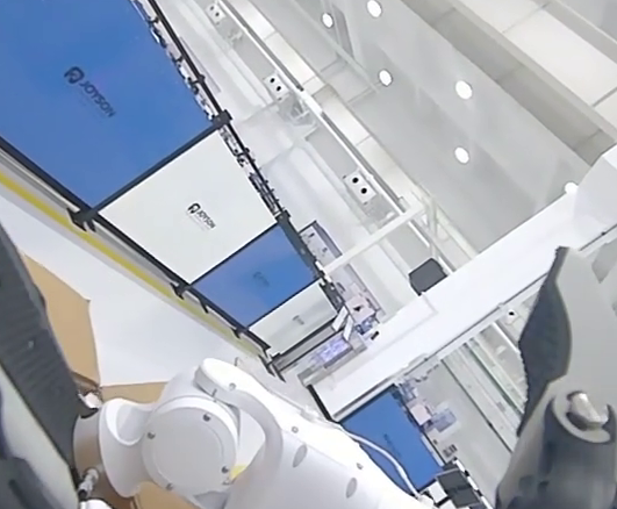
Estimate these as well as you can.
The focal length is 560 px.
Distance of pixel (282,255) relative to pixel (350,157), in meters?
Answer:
About 6.53 m.
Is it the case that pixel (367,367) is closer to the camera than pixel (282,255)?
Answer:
Nope.
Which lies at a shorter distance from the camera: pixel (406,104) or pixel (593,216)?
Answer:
Pixel (593,216).
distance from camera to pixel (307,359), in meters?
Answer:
About 7.49 m.
